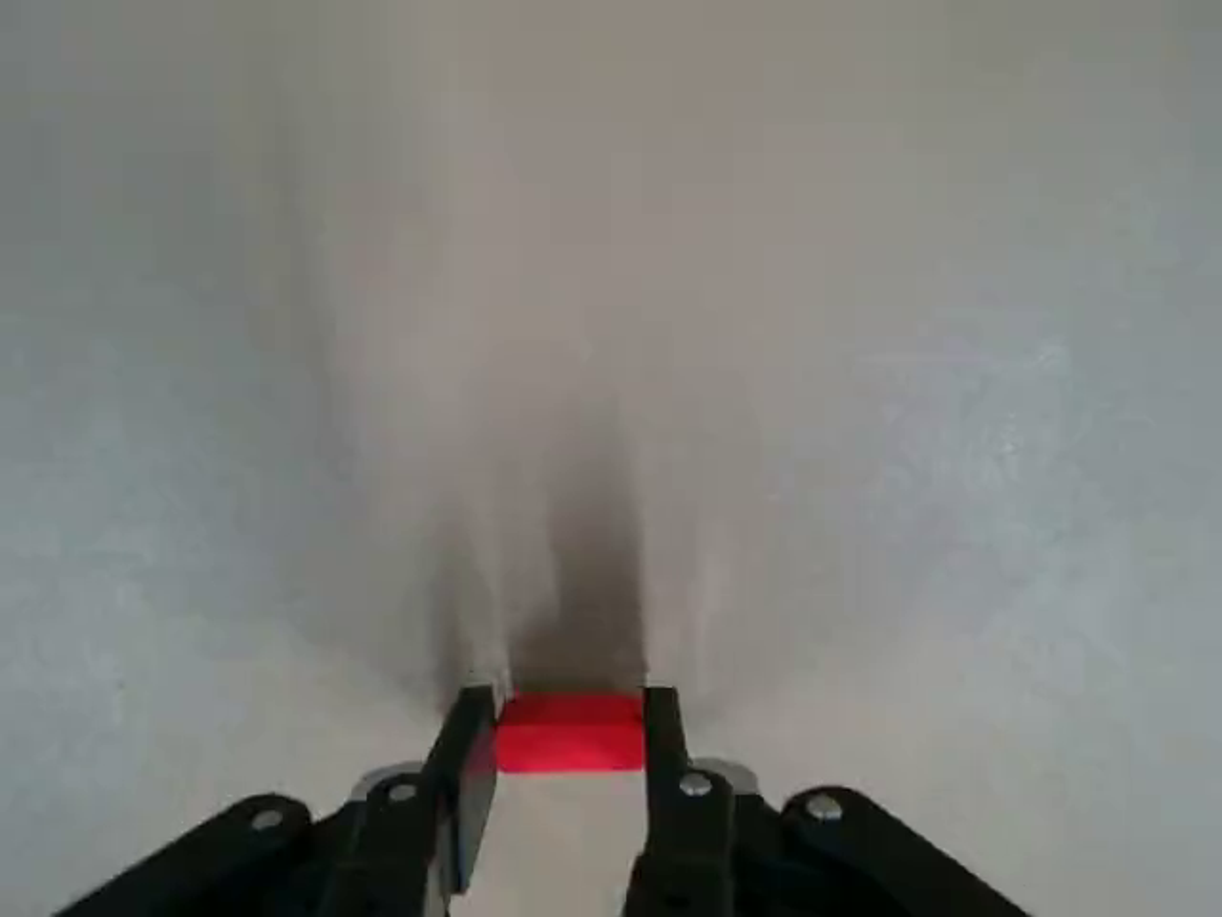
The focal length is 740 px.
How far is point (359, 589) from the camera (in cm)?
16.3
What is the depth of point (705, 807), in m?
0.102
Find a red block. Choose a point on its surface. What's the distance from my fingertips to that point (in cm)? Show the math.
Where the fingertips would meet: at (573, 721), depth ≈ 15.6 cm
Red block: at (569, 734), depth ≈ 15.2 cm
Forward = object depth − fingertip depth = 15.2 − 15.6 = -0.4 cm
Right of the fingertips ≈ 0.0 cm
Down from the fingertips ≈ 0.1 cm
Distance = √(forward² + right² + down²) = √((-0.4)² + 0.0² + 0.1²) = 0.4 cm
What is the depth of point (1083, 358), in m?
0.149
